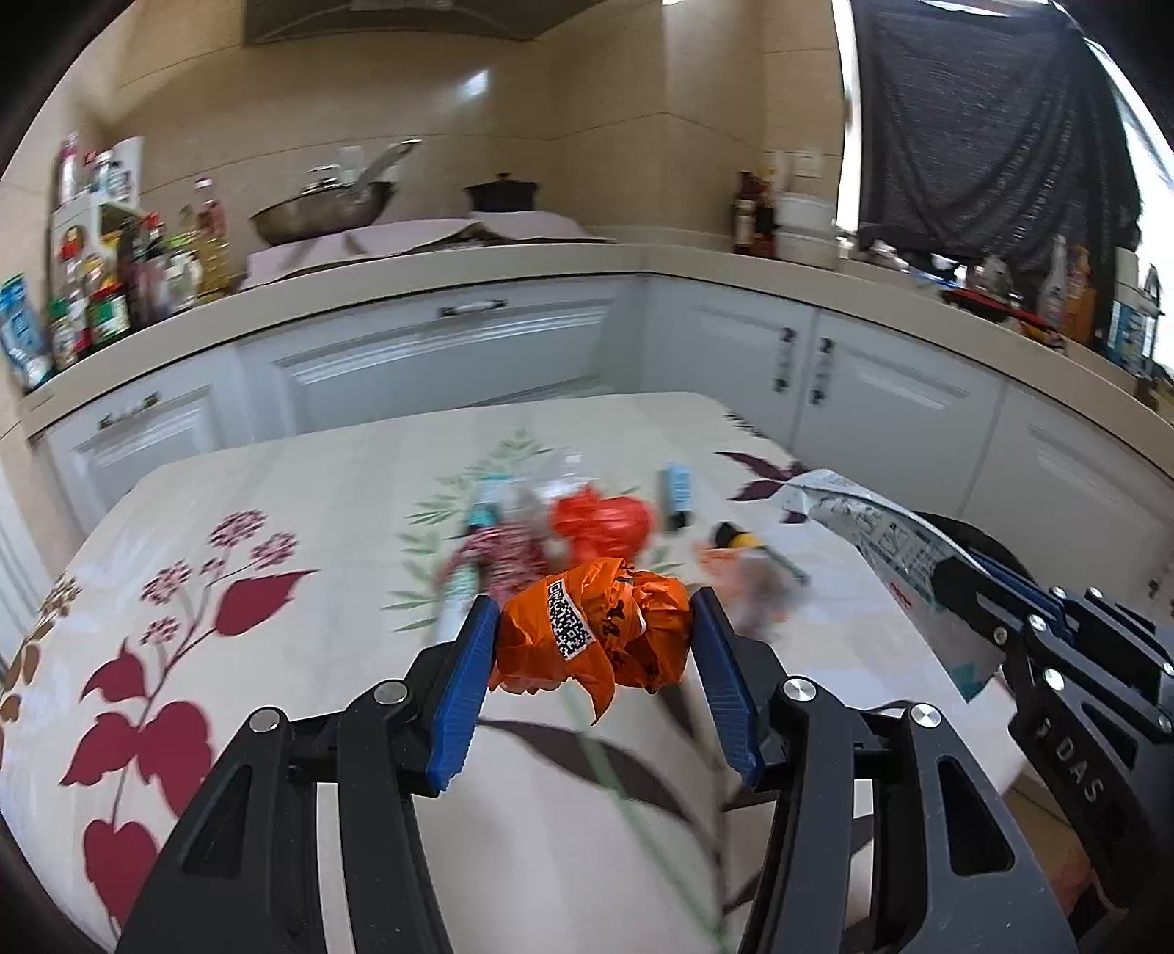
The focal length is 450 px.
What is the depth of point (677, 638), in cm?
10.9
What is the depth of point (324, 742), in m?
0.064
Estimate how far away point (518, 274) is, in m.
0.711
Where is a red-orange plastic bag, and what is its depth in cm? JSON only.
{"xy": [596, 525], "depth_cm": 24.3}
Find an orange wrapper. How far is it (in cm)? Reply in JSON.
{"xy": [601, 624], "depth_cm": 10.4}
